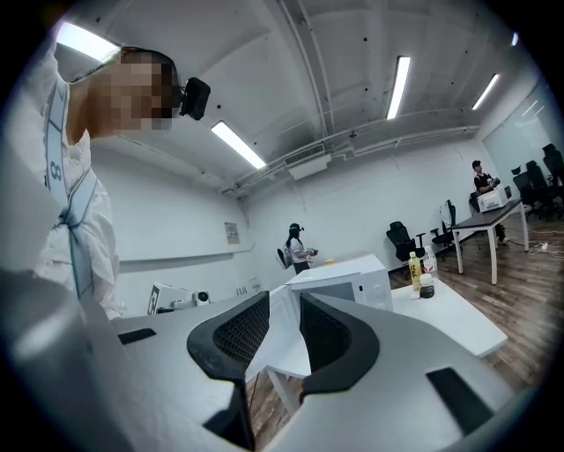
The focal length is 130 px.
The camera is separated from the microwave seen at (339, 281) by 0.49 m.
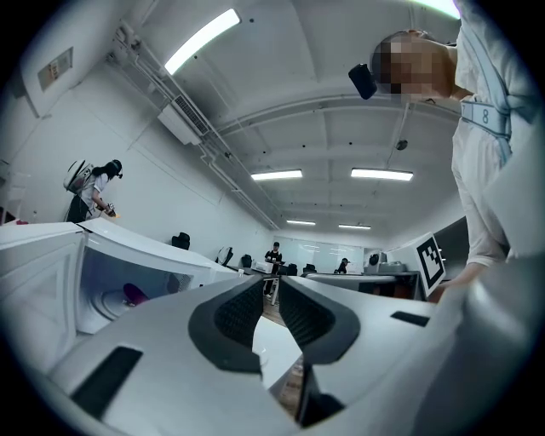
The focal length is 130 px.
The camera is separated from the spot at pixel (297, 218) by 6.26 m.
